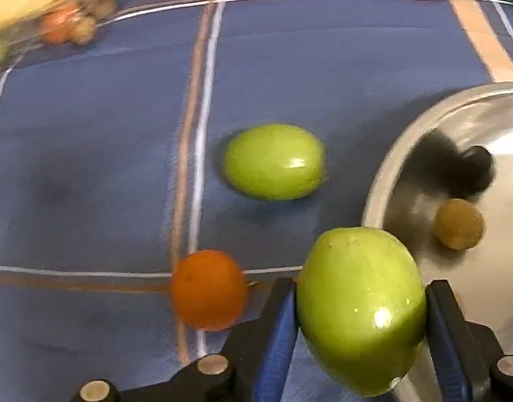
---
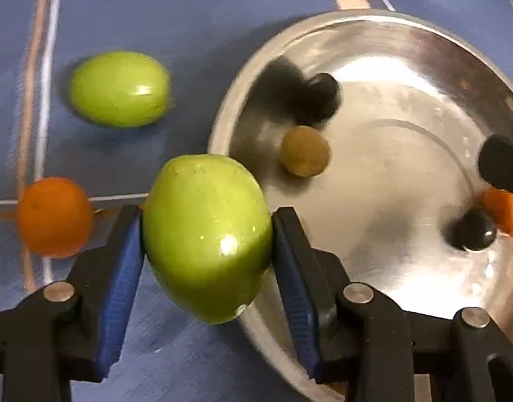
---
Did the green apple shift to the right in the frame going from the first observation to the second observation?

no

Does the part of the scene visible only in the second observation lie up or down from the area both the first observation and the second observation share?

down

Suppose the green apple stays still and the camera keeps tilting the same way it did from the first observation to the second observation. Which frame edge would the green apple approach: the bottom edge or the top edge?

the top edge

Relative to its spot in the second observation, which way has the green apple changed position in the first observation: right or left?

right

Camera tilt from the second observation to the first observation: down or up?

up

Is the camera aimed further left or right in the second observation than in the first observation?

right

